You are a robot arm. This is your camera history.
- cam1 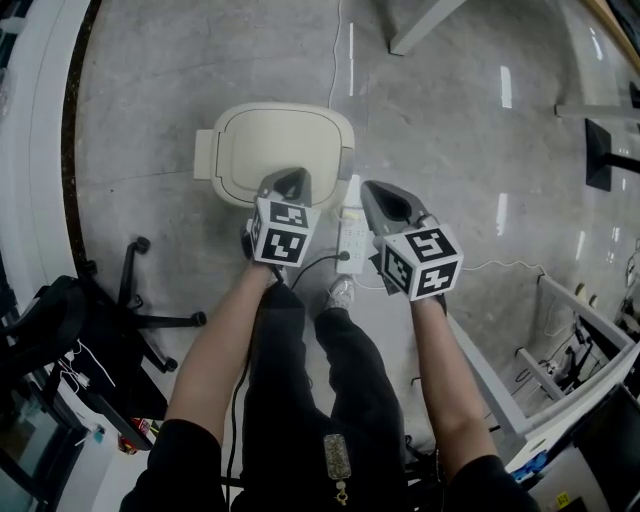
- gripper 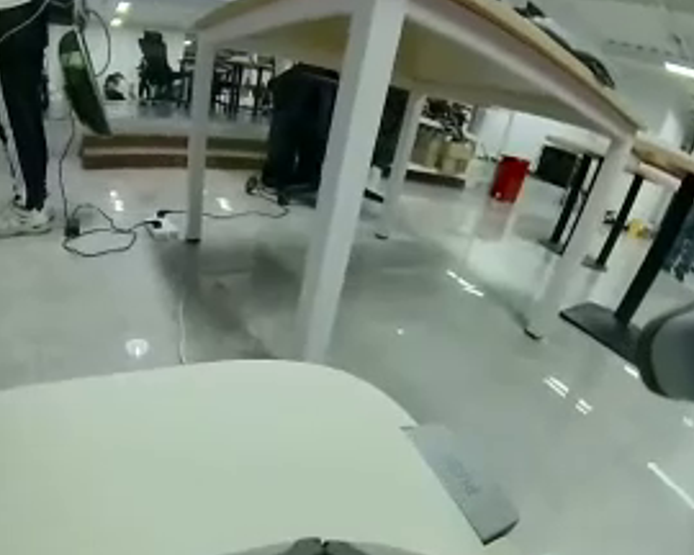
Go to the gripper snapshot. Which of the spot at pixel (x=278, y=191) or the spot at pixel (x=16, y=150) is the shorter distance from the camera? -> The spot at pixel (x=16, y=150) is in front.
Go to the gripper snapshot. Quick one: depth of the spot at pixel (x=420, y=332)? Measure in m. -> Around 1.109 metres.
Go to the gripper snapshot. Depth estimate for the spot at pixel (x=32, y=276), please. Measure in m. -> Approximately 0.947 metres.
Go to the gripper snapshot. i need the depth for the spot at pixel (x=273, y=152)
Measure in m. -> 2.059 metres.
